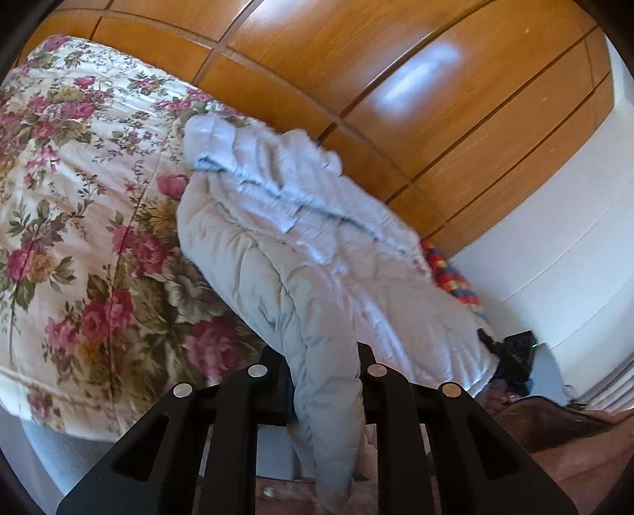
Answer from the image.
Operator: Which is farther out, the spot at (222, 342) or the spot at (474, 159)? Tell me briefly.
Robot: The spot at (474, 159).
Operator: Find the depth of the spot at (453, 394). Answer in millimeters. Tell me briefly.
Robot: Maybe 65 millimetres.
Operator: What distance is the spot at (153, 111) from the camera at in millimeters? Tell me briefly.
Robot: The depth is 303 millimetres.
Operator: Estimate how far from the lens the spot at (413, 134) is. Answer in millimeters. Tell me briefly.
Robot: 666 millimetres.
Operator: From where the camera sits, does the spot at (339, 447) lie nearer than the spot at (259, 117)? (Y/N)
Robot: Y.
